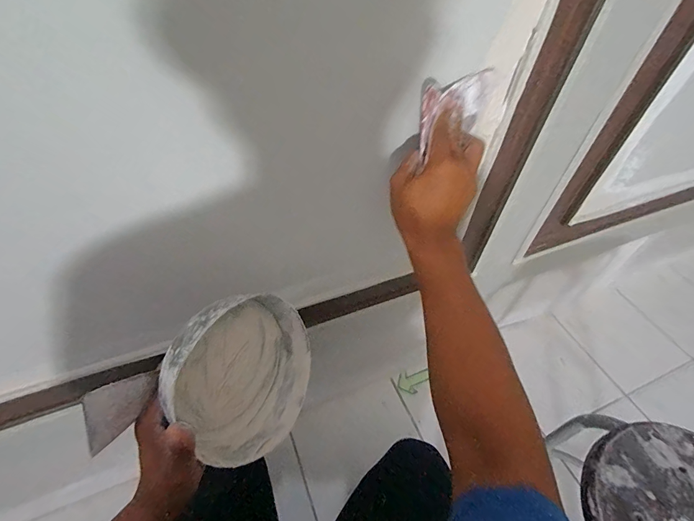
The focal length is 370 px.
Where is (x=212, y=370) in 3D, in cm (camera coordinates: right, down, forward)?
(-14.4, 11.9, 39.2)

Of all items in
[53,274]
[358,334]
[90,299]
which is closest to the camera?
[53,274]

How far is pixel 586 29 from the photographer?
1.390 feet

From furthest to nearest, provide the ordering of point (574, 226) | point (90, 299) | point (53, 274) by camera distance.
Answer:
point (574, 226) > point (90, 299) > point (53, 274)

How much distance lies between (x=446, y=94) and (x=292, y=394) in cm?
39.4

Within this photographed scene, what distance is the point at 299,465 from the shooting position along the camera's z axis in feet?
2.851

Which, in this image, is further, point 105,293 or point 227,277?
point 227,277

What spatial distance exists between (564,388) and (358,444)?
2.174ft

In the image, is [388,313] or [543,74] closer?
[543,74]

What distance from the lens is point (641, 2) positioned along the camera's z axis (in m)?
0.421

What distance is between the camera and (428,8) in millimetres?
349

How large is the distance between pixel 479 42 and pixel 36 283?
0.523 m

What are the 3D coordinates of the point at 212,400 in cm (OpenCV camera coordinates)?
(-14.5, 15.1, 39.4)

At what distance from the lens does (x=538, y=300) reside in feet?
3.699

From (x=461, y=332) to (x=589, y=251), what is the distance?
0.801 m

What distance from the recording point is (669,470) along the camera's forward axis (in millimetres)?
468

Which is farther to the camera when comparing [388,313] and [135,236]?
[388,313]

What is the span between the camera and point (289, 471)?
0.855 meters

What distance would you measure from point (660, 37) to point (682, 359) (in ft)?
3.443

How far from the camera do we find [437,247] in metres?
0.388

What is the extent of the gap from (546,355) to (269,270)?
1034 mm

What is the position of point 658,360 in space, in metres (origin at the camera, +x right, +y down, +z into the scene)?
(0.947, 0.304, 1.112)

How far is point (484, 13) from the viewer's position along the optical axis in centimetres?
36.4
